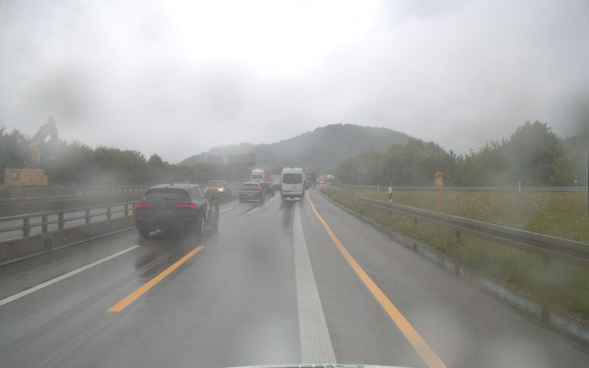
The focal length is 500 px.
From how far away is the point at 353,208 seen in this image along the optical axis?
28904 mm

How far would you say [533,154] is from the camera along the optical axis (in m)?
51.9

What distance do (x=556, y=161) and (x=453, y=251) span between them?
4386 centimetres

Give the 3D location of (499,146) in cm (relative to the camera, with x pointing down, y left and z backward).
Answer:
(-380, -2311, -5716)

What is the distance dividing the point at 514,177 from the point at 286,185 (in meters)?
28.4

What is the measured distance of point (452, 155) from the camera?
69.6 m

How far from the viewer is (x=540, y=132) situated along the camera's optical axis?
5251cm

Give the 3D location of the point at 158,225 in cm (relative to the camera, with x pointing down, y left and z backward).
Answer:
(107, 358, -1255)

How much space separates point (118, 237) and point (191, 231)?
6.08 ft

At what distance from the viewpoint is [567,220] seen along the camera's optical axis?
16.9m

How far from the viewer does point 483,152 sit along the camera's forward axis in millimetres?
59200

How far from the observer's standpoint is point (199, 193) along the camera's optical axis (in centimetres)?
1290

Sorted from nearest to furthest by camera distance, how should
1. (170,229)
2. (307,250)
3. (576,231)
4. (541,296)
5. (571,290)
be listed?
(571,290)
(541,296)
(307,250)
(170,229)
(576,231)

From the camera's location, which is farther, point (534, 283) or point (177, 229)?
point (177, 229)

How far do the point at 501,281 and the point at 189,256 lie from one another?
611 cm

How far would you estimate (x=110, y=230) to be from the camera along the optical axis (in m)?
14.5

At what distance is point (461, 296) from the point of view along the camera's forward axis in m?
6.83

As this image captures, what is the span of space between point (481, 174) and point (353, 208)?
117 ft

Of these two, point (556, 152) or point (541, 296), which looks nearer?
point (541, 296)

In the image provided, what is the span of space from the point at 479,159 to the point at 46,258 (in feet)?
188

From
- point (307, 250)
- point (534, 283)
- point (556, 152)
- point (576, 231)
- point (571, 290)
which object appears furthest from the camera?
point (556, 152)

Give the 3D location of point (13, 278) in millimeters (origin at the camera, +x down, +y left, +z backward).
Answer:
(1626, 5007, -8690)
